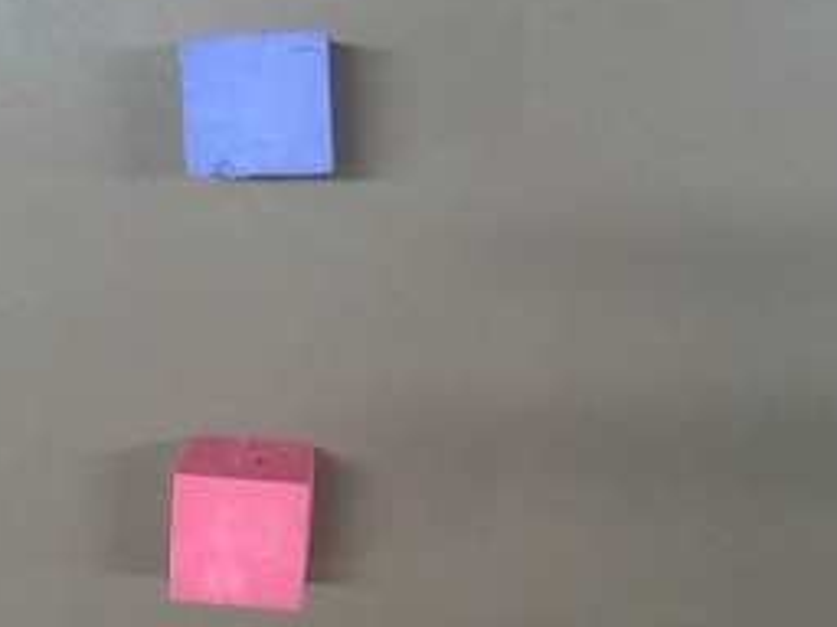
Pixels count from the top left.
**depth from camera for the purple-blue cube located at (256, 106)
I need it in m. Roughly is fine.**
0.53m.

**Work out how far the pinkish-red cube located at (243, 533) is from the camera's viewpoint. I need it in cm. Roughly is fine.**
56cm.

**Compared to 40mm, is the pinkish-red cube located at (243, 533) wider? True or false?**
True.

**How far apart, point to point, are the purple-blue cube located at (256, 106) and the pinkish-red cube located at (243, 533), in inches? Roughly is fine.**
7in.

